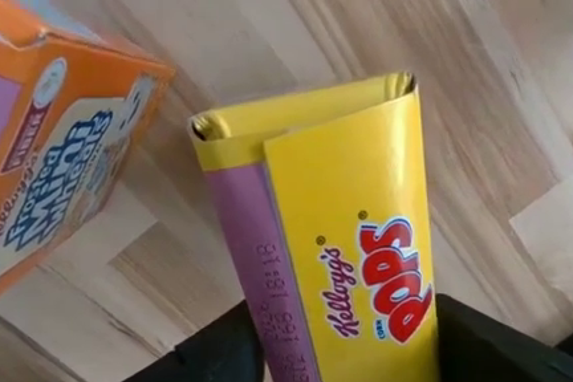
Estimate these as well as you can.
Query: How far is the yellow cereal box near [344, 264] from the tool's pointing line, up or down, in the wrist camera image? Use meters. Digits only. Count down as positive.
Result: -0.024
Query: For alignment with the yellow cereal box near [344, 264], what lateral step should the arm take? Use meters. Digits only. Count right as positive.
Result: -0.005
